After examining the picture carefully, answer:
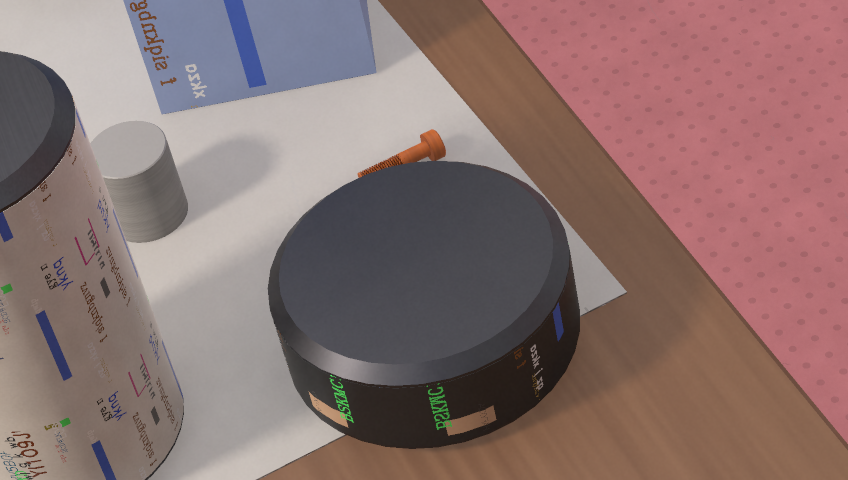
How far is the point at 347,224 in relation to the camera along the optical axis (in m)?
0.626

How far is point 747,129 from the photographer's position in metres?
1.787

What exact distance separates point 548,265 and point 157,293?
0.133 m

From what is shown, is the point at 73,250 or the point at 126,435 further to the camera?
the point at 126,435

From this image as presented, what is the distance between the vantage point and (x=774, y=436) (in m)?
0.595

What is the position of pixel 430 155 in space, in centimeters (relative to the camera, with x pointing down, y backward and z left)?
(-2.6, -68.8, -0.2)

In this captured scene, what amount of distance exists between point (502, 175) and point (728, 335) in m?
0.078

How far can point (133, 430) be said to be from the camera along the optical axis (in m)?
0.600

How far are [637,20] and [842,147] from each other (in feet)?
0.781

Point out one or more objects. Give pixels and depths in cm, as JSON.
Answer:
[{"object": "bolt", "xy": [414, 153], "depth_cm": 68.4}]

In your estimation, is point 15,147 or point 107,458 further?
point 107,458

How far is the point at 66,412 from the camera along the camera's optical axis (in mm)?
580

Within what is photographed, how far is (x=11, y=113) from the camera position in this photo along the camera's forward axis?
1.797ft

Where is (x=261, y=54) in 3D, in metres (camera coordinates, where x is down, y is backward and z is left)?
(-0.060, -0.711, 0.052)

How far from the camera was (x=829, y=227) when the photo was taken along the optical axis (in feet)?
5.572

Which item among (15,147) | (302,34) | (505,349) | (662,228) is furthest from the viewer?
(302,34)

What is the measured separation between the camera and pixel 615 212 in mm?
662

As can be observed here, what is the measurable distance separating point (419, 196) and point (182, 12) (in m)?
0.116
